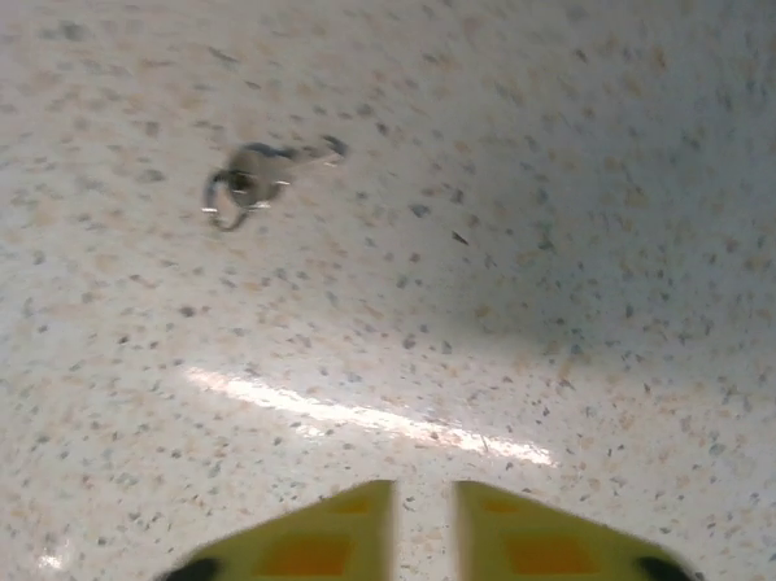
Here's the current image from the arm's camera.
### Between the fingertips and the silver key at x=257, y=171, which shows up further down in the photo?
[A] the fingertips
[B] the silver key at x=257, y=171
[A]

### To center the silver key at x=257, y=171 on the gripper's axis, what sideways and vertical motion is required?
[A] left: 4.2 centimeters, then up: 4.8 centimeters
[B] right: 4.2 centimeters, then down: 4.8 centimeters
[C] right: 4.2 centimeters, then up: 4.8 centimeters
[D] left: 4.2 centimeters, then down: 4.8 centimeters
[A]

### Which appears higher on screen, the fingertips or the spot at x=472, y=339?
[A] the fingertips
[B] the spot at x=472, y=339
[B]

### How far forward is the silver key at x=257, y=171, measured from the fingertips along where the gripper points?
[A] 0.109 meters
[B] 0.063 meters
[B]

